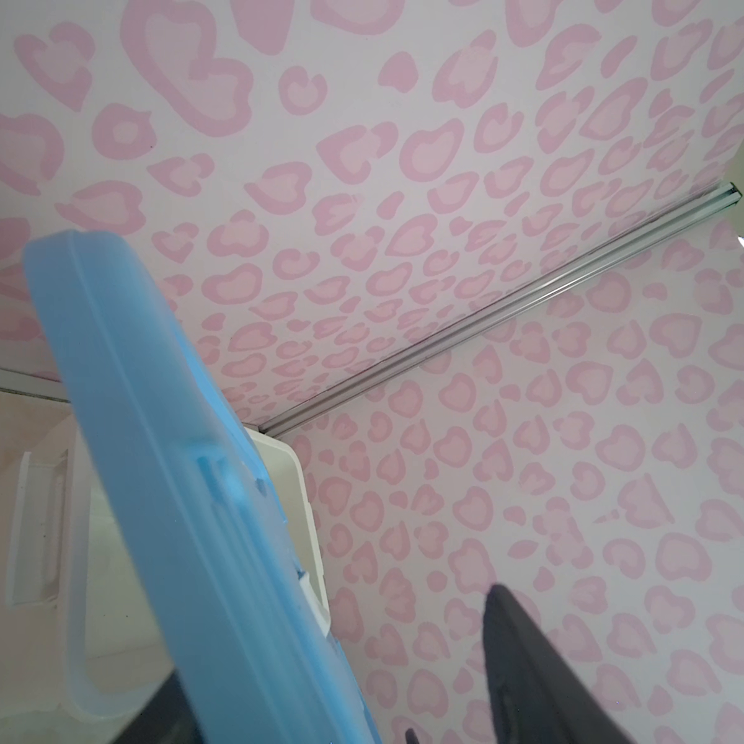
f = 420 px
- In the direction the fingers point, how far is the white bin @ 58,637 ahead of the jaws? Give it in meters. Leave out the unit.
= 0.099
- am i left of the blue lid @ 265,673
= No.
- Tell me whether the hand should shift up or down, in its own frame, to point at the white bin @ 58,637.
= down
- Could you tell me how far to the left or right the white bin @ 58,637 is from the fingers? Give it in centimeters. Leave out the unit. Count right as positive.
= -18.5
